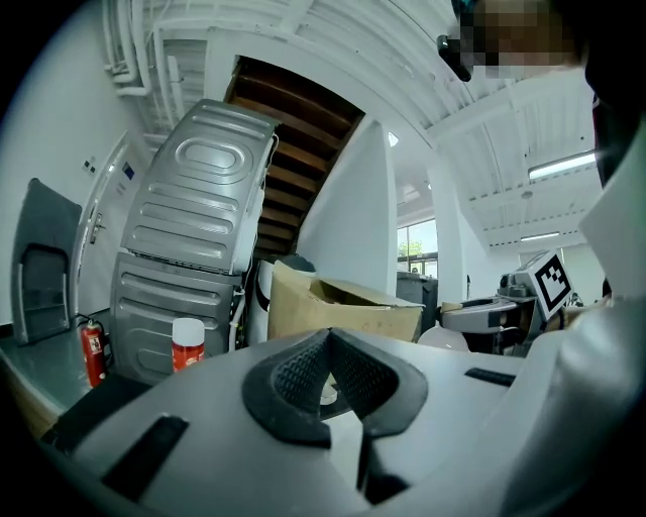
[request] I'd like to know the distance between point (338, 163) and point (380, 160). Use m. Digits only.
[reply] 0.64
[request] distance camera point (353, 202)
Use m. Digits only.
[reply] 1.33
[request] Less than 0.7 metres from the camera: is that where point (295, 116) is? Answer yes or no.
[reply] No.
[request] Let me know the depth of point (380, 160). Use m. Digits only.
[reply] 1.10
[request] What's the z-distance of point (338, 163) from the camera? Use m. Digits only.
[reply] 1.59
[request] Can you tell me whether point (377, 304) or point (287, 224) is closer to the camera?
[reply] point (377, 304)
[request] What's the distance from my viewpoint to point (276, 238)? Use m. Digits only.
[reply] 2.25
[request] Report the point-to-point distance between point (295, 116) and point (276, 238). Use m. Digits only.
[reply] 1.61
